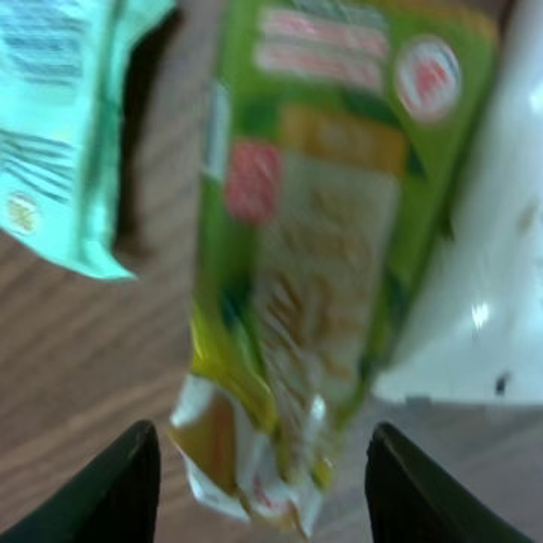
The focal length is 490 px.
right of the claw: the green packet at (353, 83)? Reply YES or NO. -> YES.
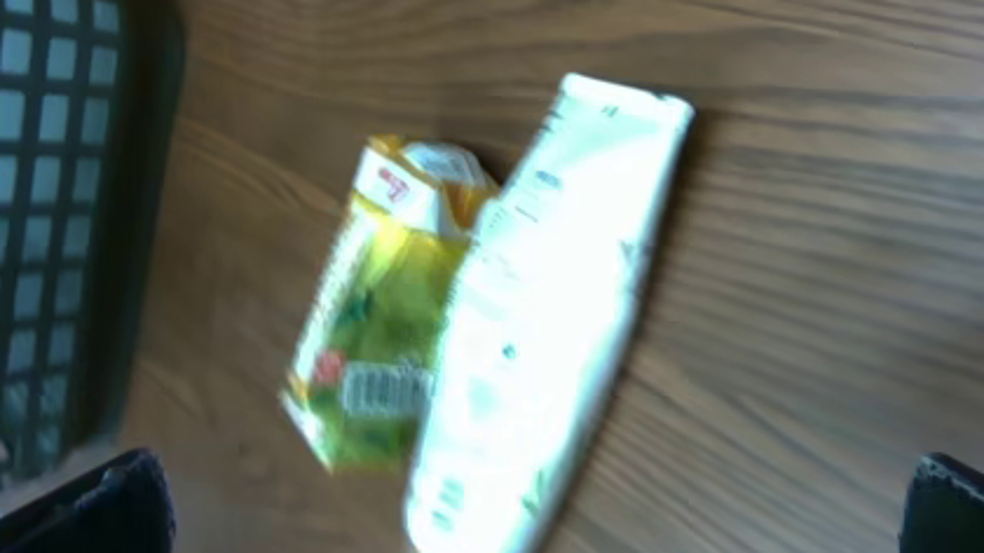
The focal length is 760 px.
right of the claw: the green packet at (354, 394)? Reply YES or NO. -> NO.
